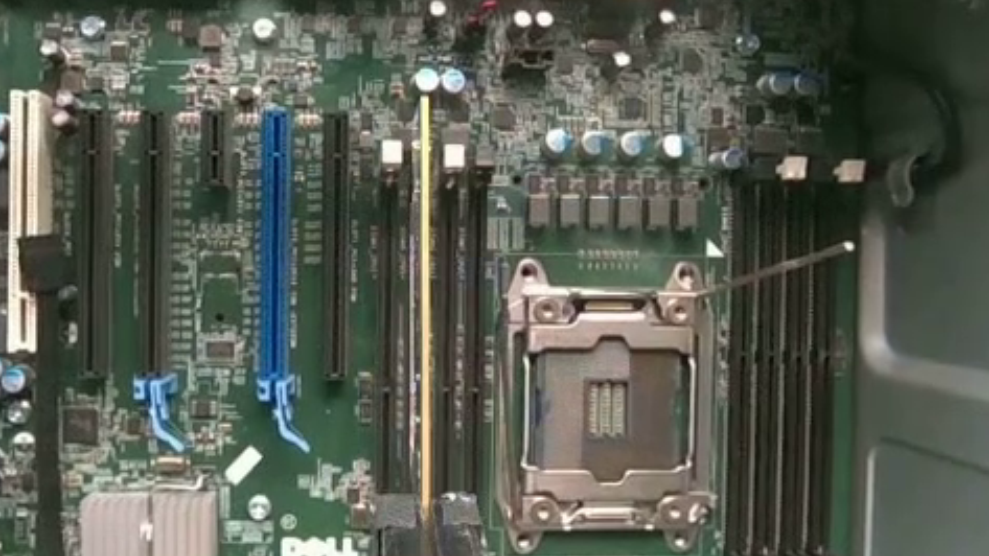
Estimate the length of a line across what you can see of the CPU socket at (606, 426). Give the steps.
Physical span ≈ 8.4 cm
Endpoints: (606, 289), (606, 529)
Span in the image = 529 - 289 = 240 px
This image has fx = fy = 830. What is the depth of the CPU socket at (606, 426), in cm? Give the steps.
Distance = focal length × physical span / span in the image = 830 × 8.4 / 240 = 29.1 cm
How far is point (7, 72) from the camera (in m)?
0.279
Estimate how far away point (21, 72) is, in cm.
28.0
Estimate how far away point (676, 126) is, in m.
0.290
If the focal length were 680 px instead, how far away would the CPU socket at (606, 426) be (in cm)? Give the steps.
Distance = focal length × physical span / span in the image = 680 × 8.4 / 240 = 23.8 cm
